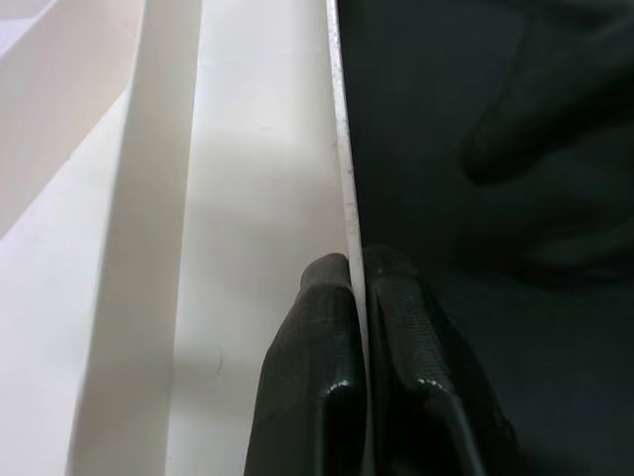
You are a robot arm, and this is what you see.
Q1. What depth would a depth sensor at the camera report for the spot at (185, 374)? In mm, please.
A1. 137 millimeters

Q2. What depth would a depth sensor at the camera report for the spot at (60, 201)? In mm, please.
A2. 190 millimeters

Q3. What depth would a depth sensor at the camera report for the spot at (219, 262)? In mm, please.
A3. 156 millimeters

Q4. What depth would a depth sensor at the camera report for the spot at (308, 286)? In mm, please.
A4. 76 millimeters

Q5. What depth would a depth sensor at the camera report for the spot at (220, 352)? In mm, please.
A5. 138 millimeters

